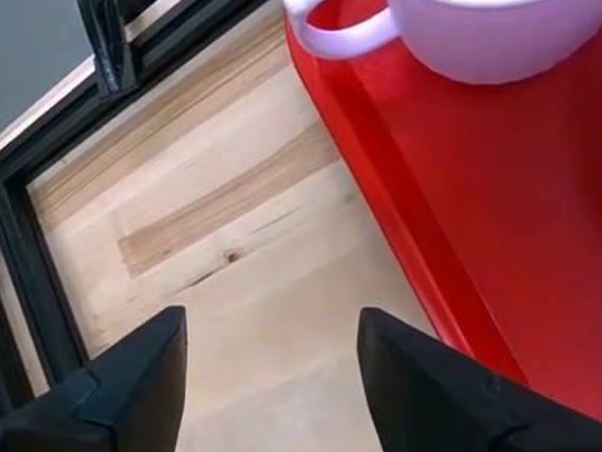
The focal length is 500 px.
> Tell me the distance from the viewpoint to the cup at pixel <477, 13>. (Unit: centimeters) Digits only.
15.4
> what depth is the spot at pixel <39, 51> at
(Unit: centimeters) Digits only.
144.4
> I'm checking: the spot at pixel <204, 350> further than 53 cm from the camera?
No
